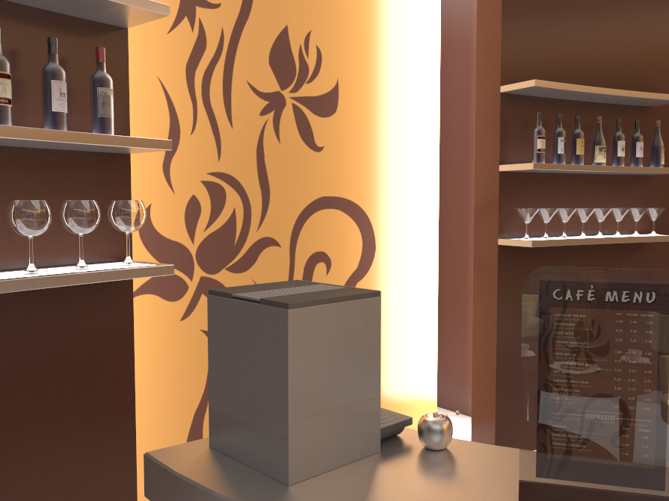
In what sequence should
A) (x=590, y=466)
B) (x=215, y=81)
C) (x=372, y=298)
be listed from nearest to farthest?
(x=590, y=466), (x=372, y=298), (x=215, y=81)

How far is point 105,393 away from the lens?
2.36m

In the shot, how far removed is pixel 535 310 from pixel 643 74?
378 cm

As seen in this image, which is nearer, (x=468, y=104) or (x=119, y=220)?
(x=119, y=220)

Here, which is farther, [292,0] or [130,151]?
[292,0]

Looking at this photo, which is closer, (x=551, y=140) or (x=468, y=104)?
(x=551, y=140)

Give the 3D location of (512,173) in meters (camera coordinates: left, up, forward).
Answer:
(-1.03, 0.45, 3.85)

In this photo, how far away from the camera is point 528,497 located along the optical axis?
1.15 m

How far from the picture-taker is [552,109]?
3.98 m

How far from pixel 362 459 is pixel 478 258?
109 inches

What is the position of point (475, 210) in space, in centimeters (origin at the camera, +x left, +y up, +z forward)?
(-84, 24, 397)

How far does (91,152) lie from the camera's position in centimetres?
227

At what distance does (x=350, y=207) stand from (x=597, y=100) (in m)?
1.65

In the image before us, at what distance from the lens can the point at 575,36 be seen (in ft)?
13.2

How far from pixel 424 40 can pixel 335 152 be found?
1103mm

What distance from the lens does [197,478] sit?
1256 millimetres

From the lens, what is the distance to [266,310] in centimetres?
125

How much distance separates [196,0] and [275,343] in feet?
8.67

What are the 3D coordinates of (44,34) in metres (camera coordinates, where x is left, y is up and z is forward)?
(0.93, 0.70, 2.12)

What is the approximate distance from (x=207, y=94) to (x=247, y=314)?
239 centimetres

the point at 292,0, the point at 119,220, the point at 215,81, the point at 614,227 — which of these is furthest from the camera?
the point at 614,227

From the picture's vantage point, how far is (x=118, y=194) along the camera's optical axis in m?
2.36

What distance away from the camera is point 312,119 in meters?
3.87
